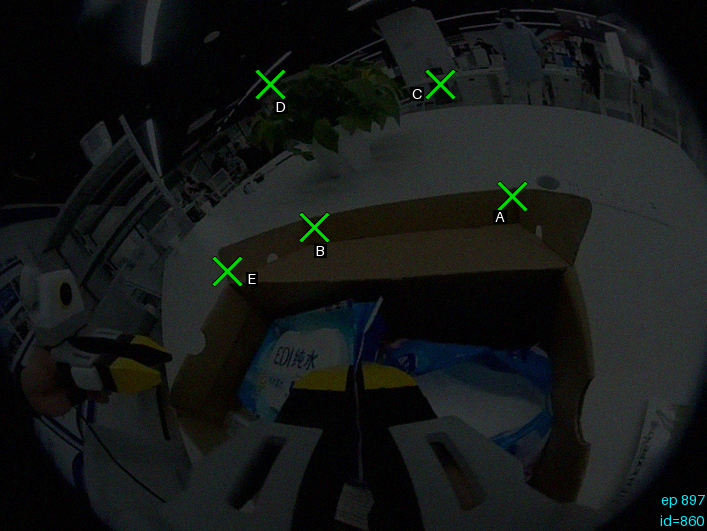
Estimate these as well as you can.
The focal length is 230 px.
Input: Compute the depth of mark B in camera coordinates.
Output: About 33.3 centimeters.
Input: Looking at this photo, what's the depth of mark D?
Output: About 421.8 centimeters.
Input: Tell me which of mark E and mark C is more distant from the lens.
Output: Mark C.
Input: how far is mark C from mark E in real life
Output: About 449.3 centimeters.
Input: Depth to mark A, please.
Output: About 20.3 centimeters.
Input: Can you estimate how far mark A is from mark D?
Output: About 627.9 centimeters.
